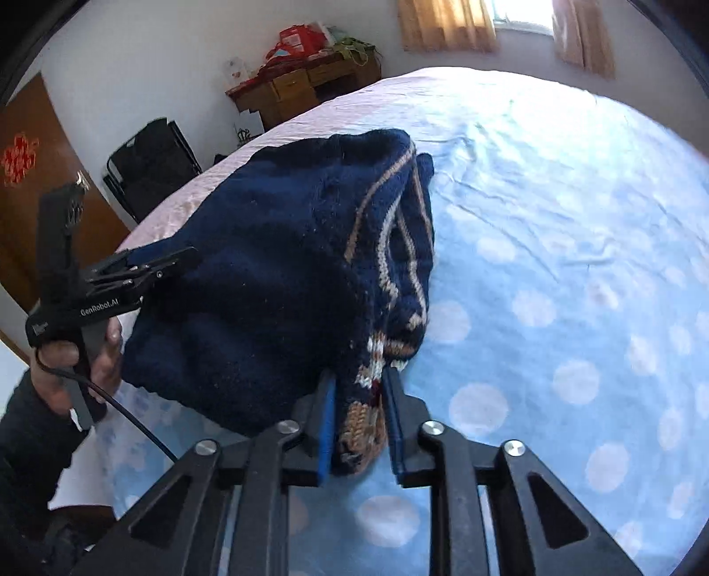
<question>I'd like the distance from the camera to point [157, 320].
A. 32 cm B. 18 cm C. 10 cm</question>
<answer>B</answer>
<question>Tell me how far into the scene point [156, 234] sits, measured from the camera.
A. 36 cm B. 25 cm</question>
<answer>A</answer>
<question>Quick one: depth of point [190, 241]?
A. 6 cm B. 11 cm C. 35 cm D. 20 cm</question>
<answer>D</answer>
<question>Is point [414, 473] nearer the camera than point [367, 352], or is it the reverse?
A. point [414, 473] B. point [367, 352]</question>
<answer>A</answer>
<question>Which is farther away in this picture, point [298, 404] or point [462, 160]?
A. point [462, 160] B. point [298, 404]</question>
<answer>A</answer>
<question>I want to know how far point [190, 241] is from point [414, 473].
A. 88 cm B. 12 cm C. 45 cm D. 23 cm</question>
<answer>D</answer>
